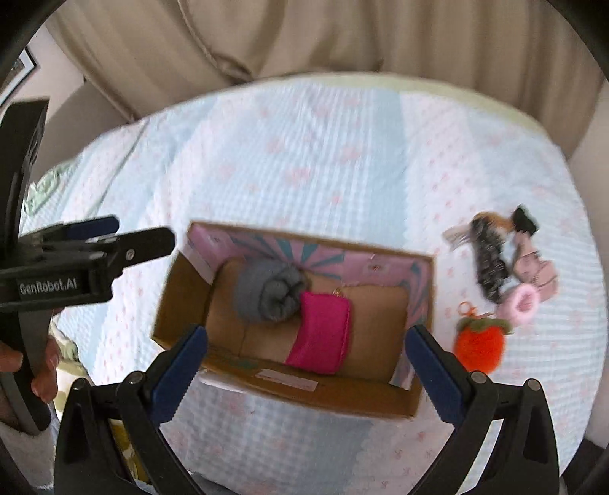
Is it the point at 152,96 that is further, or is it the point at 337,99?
the point at 152,96

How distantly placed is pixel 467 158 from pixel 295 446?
57.0cm

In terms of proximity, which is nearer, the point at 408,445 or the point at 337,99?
the point at 408,445

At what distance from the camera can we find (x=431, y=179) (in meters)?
0.346

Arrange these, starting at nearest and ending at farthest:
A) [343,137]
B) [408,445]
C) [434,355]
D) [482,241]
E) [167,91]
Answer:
[434,355], [408,445], [482,241], [343,137], [167,91]

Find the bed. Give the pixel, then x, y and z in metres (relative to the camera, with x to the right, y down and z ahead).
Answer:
(323,152), at (0.039, -0.201, 0.411)

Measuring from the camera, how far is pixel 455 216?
315mm

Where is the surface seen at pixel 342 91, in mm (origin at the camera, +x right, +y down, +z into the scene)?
(102, -426, 478)

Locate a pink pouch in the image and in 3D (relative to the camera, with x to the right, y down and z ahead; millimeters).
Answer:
[321,333], at (22, 88, 266)

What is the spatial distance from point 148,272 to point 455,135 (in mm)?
706

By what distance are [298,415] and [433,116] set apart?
624 mm

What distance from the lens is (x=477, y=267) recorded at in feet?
0.906

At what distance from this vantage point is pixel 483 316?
0.253m

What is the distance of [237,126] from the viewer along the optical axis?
0.506 m

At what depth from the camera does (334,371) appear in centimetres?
25.6

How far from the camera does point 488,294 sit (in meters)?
0.248

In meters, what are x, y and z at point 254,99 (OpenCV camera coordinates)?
(-0.139, -0.453, 0.543)

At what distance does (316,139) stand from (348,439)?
515 millimetres

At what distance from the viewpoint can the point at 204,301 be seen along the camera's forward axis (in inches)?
13.05

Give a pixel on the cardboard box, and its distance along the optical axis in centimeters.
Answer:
(414, 400), 17.5 centimeters

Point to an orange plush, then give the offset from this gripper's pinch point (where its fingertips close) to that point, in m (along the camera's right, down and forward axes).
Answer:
(480, 345), offset (0.212, 0.068, 0.077)

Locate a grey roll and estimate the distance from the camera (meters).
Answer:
[268,291], 0.275 meters
